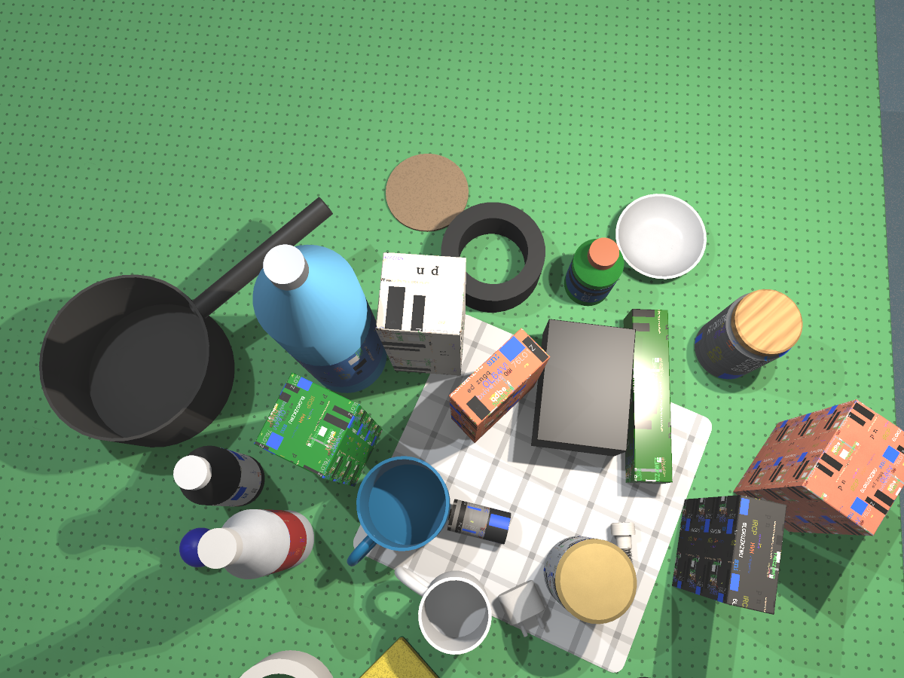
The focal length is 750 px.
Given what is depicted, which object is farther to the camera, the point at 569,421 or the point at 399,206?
the point at 399,206

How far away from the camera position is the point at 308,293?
1.868 ft

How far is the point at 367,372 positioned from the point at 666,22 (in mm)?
576

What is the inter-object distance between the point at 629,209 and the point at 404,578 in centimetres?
46.9

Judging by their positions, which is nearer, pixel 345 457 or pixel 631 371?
pixel 345 457

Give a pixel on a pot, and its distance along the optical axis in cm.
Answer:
[150, 351], 84.6 cm

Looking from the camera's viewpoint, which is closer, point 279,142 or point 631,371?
point 631,371

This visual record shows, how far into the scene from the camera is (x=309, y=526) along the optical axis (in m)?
0.791

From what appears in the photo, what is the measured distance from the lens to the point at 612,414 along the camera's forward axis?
760 mm

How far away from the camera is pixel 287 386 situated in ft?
2.112

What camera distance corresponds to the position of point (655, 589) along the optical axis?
784mm

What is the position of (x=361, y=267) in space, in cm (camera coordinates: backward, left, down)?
(-87.0, 10.4, -8.3)

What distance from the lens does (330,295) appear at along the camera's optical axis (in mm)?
587

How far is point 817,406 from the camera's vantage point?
82.5cm

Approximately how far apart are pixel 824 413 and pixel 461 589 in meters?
0.397

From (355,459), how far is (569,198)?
0.394m

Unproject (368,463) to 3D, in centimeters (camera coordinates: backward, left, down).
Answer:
(-81.8, 9.1, 13.5)

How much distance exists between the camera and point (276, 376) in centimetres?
84.2
